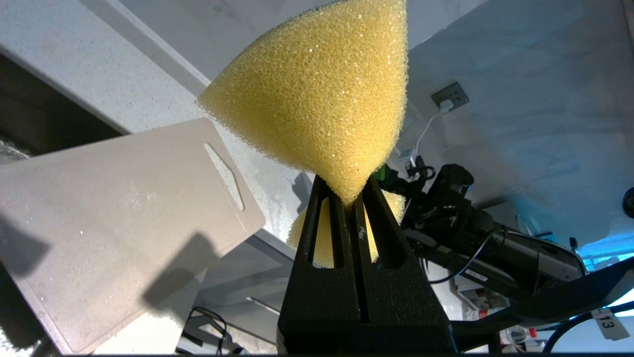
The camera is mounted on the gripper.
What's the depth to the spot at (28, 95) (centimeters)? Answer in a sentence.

Measured from the camera, the spot at (28, 95) is 48.4 cm away.

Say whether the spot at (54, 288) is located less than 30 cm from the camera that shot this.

no

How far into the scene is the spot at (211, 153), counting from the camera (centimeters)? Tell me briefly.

The depth of the spot at (211, 153) is 63.2 cm.

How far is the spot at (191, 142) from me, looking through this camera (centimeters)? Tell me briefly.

The spot at (191, 142) is at a depth of 60.5 cm.

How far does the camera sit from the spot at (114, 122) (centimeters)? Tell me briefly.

The depth of the spot at (114, 122) is 51.3 cm.

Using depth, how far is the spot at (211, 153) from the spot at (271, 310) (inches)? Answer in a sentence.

The actual distance between the spot at (211, 153) and the spot at (271, 310) is close to 26.9 in.

